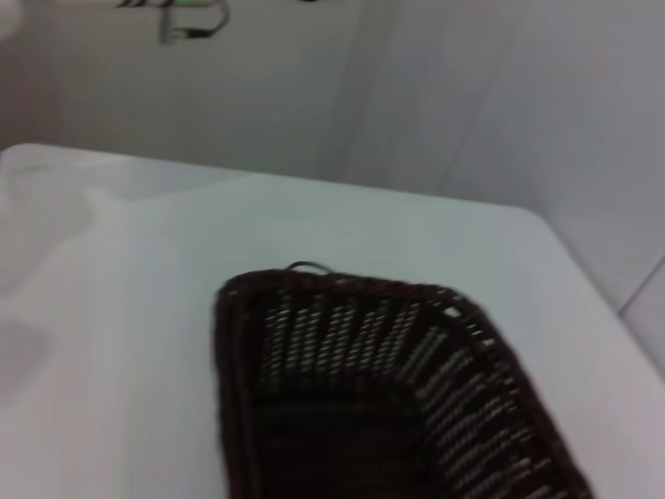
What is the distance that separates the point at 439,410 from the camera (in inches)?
17.83

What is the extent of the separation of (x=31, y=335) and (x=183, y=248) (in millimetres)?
141

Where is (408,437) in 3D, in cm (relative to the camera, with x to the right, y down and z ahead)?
(5.4, 13.2, 45.3)

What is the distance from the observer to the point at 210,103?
3.780 feet

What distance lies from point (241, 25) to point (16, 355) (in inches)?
31.40

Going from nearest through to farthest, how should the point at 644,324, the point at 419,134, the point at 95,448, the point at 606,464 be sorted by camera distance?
the point at 95,448 → the point at 606,464 → the point at 644,324 → the point at 419,134

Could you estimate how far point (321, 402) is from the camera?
0.451m

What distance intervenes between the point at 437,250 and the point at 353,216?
3.57 inches

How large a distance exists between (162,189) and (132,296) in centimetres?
13.9

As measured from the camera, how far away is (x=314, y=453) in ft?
1.384

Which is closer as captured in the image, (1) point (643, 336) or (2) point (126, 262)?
(2) point (126, 262)

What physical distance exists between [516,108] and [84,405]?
649 millimetres

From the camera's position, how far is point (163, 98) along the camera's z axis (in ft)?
3.750

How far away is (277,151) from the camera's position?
4.224 ft

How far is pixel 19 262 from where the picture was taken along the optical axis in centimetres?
47.5

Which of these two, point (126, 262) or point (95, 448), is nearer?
point (95, 448)

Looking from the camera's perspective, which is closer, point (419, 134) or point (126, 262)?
point (126, 262)

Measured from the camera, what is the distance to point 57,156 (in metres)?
0.578

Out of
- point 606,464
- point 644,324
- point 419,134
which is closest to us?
point 606,464

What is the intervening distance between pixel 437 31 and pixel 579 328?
0.579 metres

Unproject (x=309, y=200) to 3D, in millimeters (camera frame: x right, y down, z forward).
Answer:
(-23, -49, 639)

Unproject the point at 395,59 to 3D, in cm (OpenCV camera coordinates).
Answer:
(11.0, -33.0, 111.7)

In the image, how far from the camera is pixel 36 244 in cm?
49.4
